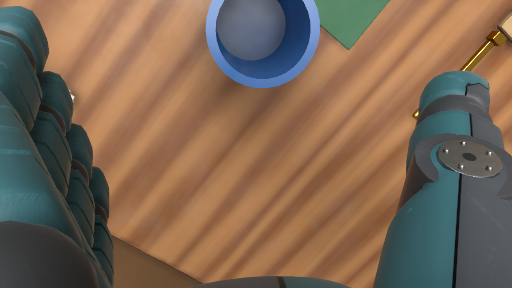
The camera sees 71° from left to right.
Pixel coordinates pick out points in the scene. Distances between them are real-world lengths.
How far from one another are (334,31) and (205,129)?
0.200m

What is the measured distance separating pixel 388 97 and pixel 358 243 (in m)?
0.229

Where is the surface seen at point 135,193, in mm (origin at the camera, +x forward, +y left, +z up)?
(484, 163, -67)

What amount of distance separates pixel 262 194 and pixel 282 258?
0.381 feet

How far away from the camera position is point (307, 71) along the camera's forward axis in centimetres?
44.8

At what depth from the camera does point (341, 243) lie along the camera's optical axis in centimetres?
54.5

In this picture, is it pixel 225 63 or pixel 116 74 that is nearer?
pixel 225 63

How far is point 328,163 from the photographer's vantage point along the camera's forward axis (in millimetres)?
495

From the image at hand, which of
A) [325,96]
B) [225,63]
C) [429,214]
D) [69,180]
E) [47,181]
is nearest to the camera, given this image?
[47,181]

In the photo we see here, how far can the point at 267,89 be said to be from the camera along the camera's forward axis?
0.451 meters

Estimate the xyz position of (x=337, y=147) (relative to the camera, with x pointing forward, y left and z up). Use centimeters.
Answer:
(48.8, -11.1, -0.5)

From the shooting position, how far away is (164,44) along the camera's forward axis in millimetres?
420

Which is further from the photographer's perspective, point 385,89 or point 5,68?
point 385,89

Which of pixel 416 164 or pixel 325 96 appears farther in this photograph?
pixel 325 96

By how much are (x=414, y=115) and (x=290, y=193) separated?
19.7 cm

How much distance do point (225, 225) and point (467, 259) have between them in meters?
0.450

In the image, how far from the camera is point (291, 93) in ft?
1.495

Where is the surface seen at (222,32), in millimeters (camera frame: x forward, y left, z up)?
(412, 39, 129)

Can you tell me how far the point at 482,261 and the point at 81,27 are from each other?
43.9 centimetres

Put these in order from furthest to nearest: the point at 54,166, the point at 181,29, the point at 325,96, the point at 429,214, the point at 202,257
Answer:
the point at 202,257 → the point at 325,96 → the point at 181,29 → the point at 54,166 → the point at 429,214

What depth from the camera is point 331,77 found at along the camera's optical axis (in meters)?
0.453

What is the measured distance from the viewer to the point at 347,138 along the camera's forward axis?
48.5 centimetres

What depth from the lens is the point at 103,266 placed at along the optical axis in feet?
0.492
